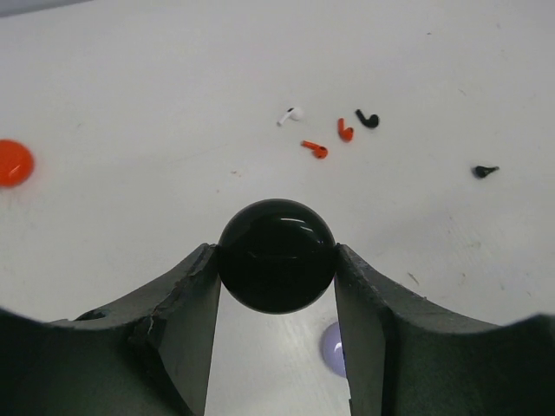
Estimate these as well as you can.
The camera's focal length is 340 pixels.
1. From where the camera is, is the spot at [470, 176] the more distant one compared to the spot at [194, 278]? Answer yes or no.
yes
2. From where the camera is, is the spot at [289, 114] the more distant one compared to the spot at [327, 392]? Answer yes or no.
yes
3. What's the camera's distance to the spot at [260, 102]? I need it in cm. Leave out the unit.
40.1
4. Measure how far the spot at [260, 102] and the spot at [101, 83] are from each other. I need it in cm. Leave out the unit.
18.4
5. how far away is the spot at [101, 83] from the camera in this shot
I need it in cm. Leave out the unit.
38.6
6. Tell me how far into the scene the spot at [421, 101] sits, measured from the camera. I need it in cm. Leave out the unit.
42.9
